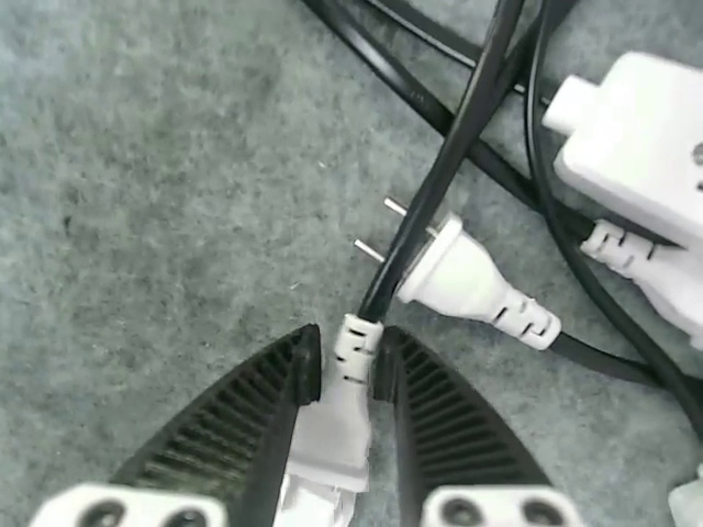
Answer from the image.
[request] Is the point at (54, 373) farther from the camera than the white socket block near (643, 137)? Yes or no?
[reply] Yes.
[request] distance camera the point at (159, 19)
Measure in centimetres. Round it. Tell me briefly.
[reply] It's about 13 cm away.
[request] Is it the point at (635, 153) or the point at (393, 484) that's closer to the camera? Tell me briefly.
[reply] Pretty sure it's the point at (635, 153).
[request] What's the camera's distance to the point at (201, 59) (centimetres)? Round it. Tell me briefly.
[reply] Its depth is about 13 cm.
